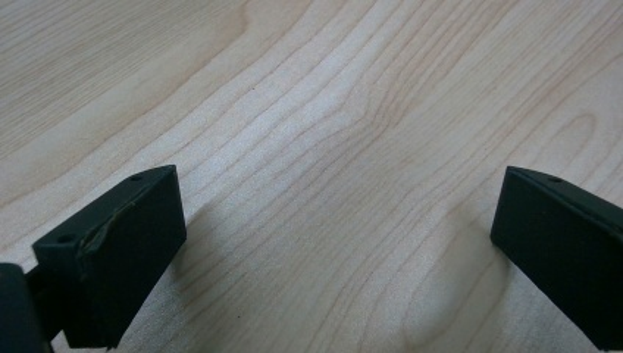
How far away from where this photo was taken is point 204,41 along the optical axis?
16.8cm

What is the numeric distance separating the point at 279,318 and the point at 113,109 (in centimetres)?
12.3

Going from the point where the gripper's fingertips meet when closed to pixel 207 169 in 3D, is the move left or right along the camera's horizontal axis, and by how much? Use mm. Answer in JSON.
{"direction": "left", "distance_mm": 55}

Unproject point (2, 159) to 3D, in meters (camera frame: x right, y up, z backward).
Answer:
(-0.139, 0.008, -0.143)

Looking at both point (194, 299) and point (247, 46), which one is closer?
point (194, 299)

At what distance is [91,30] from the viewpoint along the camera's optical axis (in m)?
0.172

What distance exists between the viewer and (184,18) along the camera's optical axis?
17.6 cm

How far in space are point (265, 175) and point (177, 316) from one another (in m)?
0.064

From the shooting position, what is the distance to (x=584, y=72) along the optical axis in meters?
0.161

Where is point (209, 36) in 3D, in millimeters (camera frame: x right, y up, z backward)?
(-55, 75, -170)

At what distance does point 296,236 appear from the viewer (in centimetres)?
13.0

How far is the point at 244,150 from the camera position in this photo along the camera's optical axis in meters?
0.144

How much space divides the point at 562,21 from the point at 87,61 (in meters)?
0.256

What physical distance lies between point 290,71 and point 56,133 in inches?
4.47

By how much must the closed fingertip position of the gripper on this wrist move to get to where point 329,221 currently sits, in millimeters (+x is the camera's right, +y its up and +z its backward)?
(-2, -11, -19)

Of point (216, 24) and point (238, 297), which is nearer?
point (238, 297)

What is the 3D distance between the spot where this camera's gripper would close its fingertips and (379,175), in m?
0.034

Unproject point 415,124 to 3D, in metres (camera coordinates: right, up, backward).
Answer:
(0.049, 0.025, -0.150)

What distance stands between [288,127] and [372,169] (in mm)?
43

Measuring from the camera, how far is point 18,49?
16.7cm

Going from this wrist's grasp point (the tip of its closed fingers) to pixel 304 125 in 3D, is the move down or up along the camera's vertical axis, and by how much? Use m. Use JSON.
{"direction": "up", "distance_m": 0.031}

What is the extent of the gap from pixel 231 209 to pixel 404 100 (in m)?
0.096

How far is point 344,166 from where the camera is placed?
0.463ft

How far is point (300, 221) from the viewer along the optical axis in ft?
0.434
